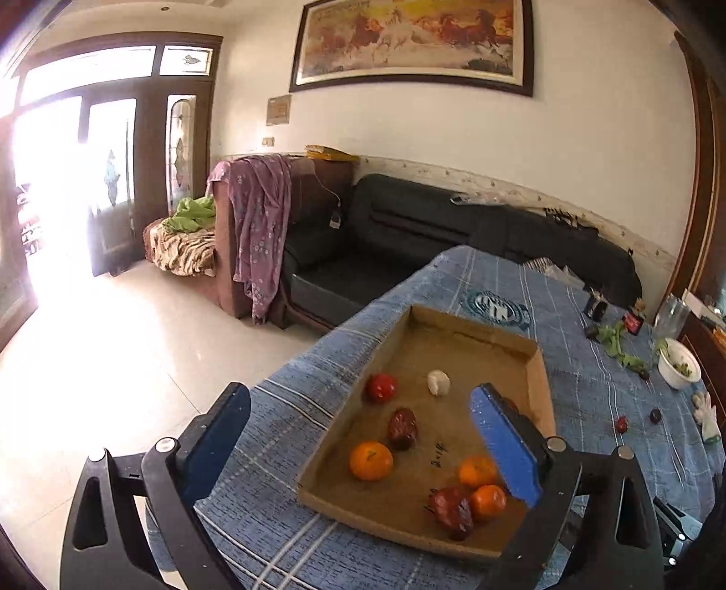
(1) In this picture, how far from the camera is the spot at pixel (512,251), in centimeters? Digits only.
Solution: 129.1
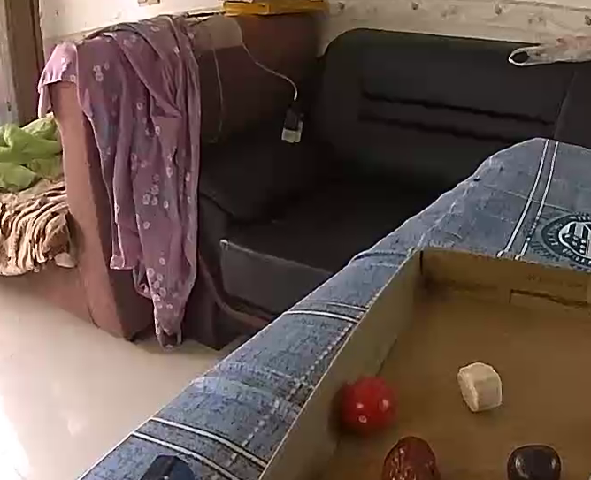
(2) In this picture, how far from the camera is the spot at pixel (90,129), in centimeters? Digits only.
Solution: 135.7
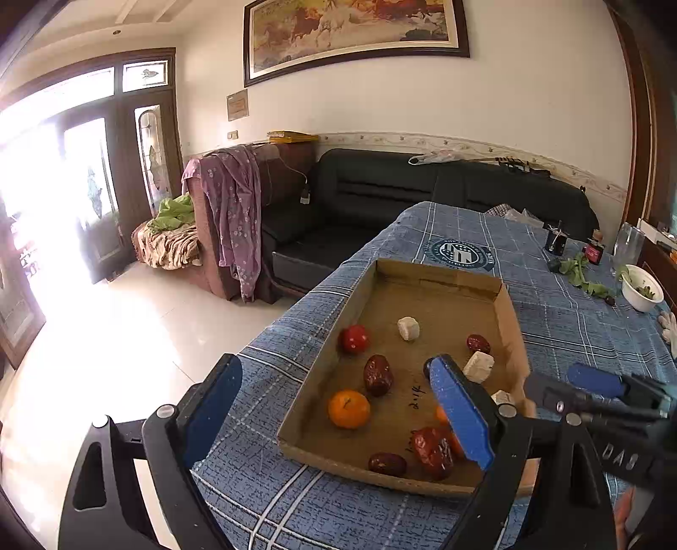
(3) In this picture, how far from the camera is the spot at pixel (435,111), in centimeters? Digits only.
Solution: 130.6
